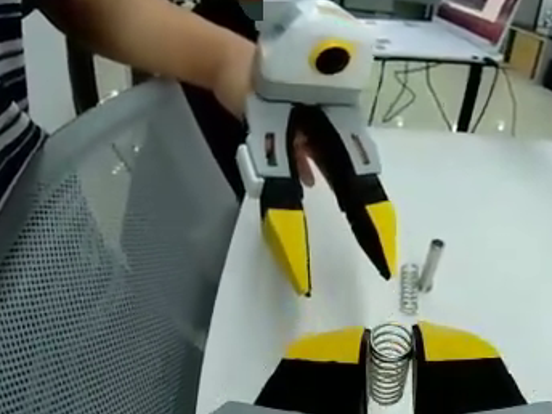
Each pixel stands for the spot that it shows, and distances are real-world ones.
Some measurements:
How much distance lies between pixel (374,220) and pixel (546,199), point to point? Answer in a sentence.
My estimate is 0.370 meters.

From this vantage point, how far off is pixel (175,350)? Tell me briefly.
About 0.262 meters.

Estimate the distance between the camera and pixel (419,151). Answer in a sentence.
The depth is 0.503 meters.

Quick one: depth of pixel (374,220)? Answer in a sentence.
The camera is 0.200 meters from pixel (374,220).

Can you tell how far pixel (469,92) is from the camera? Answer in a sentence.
It's roughly 0.731 meters from the lens.

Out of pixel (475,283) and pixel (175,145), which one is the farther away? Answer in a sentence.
It's pixel (175,145).

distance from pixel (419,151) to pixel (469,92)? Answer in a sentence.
They're about 0.402 meters apart.

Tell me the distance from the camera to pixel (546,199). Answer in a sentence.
That's 0.377 meters.

